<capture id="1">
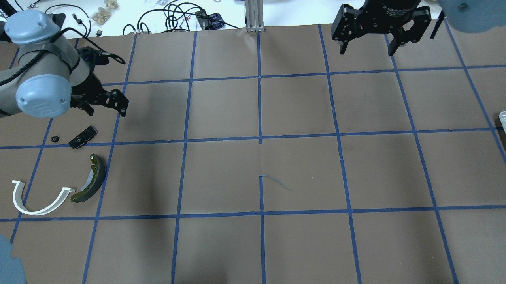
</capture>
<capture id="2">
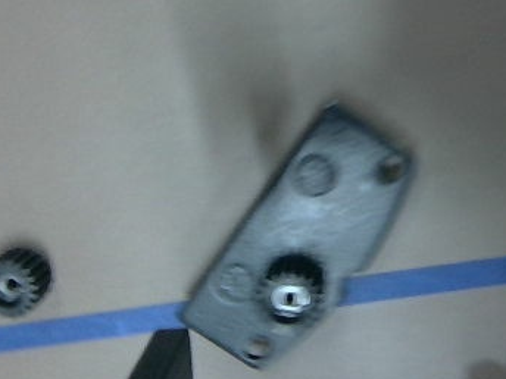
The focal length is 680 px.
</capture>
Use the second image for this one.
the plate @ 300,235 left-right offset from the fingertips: 0.028 metres left
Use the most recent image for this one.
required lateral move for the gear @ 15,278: Left
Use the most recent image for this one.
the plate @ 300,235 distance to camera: 0.242 metres
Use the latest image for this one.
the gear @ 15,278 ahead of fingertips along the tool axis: 0.092 metres
